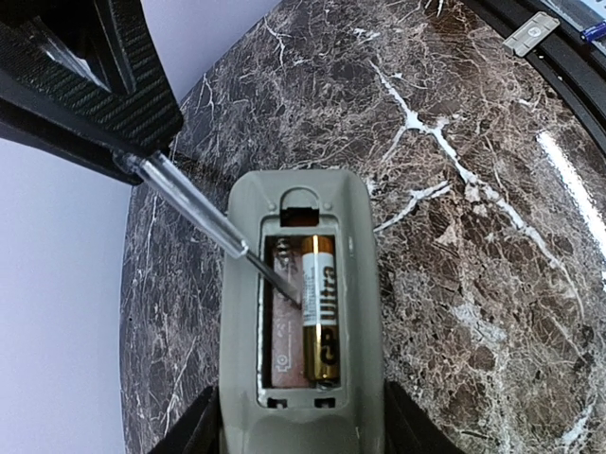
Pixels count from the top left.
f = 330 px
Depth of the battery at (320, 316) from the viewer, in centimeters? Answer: That's 8.8 cm.
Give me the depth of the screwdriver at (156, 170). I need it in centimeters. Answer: 7.3 cm from the camera.
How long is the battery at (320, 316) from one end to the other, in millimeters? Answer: It comes to about 44 mm.
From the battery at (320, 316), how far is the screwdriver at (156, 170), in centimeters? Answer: It comes to 5.8 cm.
